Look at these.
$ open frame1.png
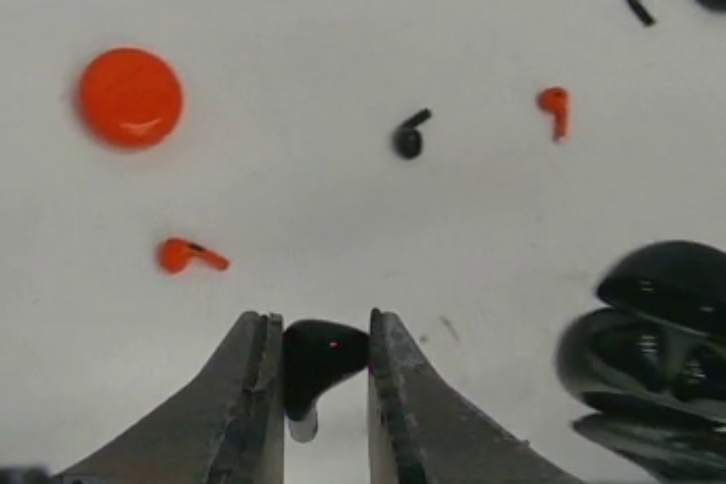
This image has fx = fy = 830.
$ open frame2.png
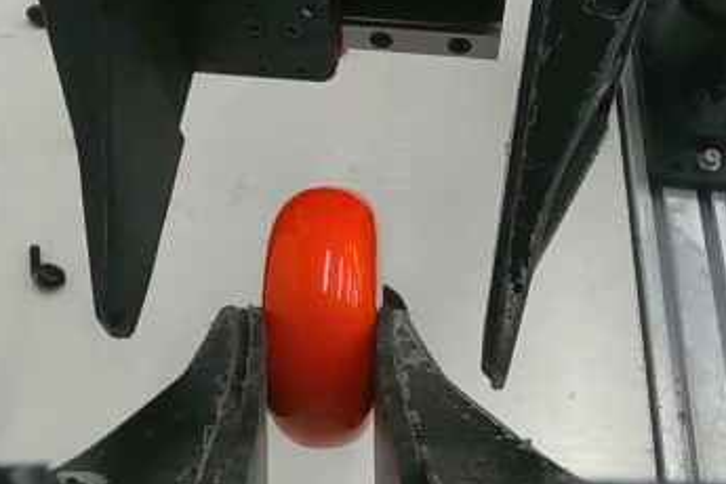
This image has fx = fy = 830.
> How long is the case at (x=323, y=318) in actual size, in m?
0.046 m
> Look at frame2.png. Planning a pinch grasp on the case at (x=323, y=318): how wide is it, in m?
0.019 m
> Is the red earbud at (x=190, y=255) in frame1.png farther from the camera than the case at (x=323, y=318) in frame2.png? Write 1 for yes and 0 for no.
1
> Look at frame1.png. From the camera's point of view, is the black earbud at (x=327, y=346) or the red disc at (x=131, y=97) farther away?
The red disc
